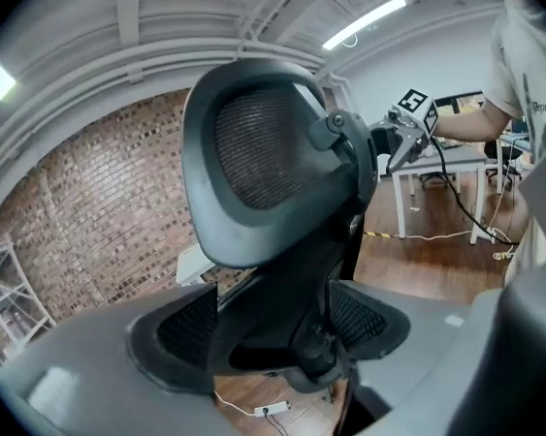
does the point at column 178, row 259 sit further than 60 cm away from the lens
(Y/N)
Y
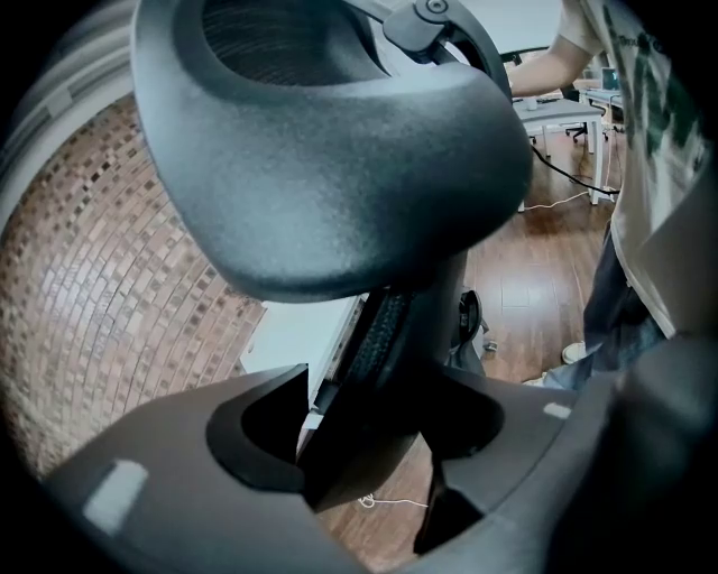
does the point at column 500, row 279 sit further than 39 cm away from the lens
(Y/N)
Y
